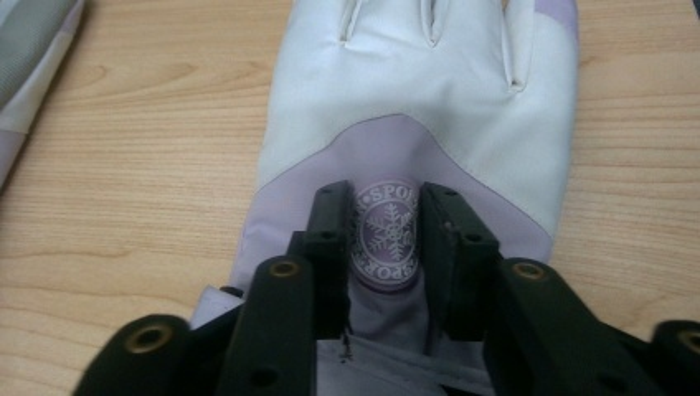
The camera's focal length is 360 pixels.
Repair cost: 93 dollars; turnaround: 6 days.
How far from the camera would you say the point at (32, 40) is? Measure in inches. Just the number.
7
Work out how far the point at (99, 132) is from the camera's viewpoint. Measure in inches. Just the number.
7
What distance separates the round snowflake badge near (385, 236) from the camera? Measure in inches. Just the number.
4
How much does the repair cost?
The repair costs 93 dollars.
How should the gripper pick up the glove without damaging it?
Pinch the fabric gently and lift slowly so the material and its badge aren't scraped or torn.
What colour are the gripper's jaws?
The gripper's jaws are black.
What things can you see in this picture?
Gloves, a wooden surface, black gripper jaws
